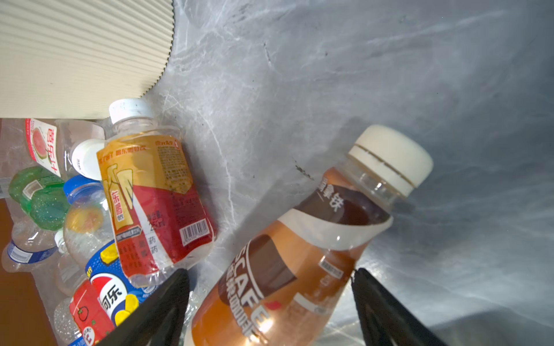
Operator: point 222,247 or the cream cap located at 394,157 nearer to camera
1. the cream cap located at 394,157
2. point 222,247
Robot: 1
